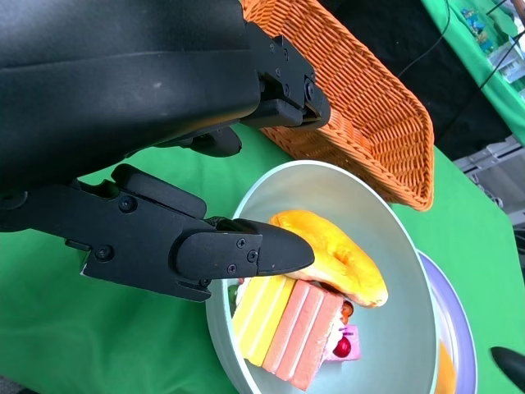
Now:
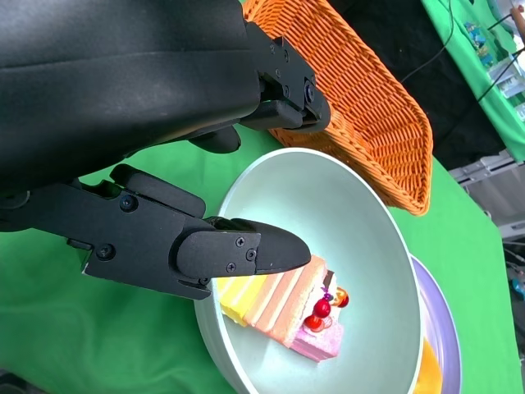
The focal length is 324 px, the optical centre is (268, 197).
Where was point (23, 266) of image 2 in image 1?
[28, 287]
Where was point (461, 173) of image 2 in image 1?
[467, 162]
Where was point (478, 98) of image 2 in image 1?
[480, 85]
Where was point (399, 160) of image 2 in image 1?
[400, 155]
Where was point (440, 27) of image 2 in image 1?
[436, 17]
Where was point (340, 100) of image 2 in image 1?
[336, 98]
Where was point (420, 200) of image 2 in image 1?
[423, 195]
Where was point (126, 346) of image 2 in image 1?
[135, 360]
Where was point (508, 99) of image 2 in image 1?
[511, 84]
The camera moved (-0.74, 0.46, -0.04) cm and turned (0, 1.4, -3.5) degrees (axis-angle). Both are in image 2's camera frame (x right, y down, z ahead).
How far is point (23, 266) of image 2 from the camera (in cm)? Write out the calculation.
Same point in image 1: (28, 287)
Lens distortion: small
With the camera's turn undone = (28, 287) rotated by (0, -1.4, 3.5) degrees = (10, 273)
Shift in x = 10 - 23 = -13 px
Pixels from centre = 10 - 268 = -258 px
Depth = (focal length * move right - pixels from centre * move ahead) / shift = (324 * (-0.74) - (-258) * (-0.04)) / (-13) = (-239.76 - 10.32) / (-13) = -250.08 / (-13) = 19.2 cm
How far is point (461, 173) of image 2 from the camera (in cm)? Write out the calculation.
Same point in image 1: (467, 162)
Lens distortion: small
With the camera's turn undone = (467, 162) rotated by (0, -1.4, 3.5) degrees = (458, 174)
Shift in x = 458 - 461 = -3 px, too small to triangulate
Depth by eye ~ 107.1 cm
